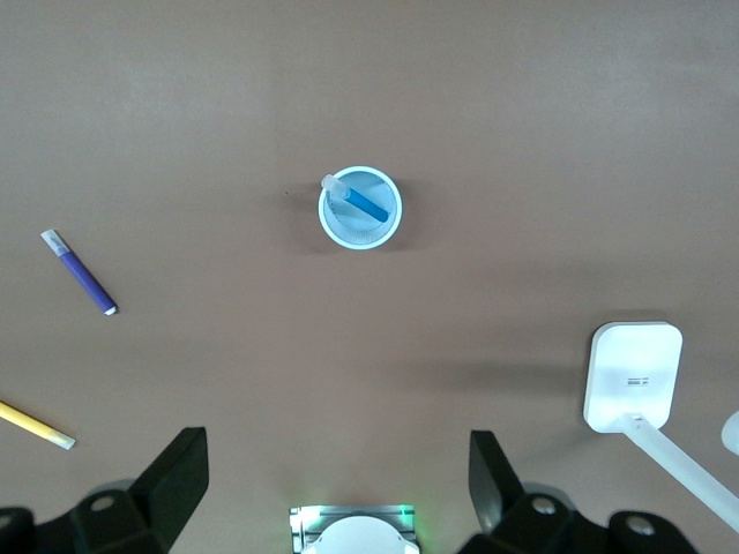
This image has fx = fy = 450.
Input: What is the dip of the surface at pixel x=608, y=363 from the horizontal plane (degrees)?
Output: 1
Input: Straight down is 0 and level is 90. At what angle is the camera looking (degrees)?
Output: 15
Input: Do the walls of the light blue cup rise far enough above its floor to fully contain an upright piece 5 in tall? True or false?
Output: false
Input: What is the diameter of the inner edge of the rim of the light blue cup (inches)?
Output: 3
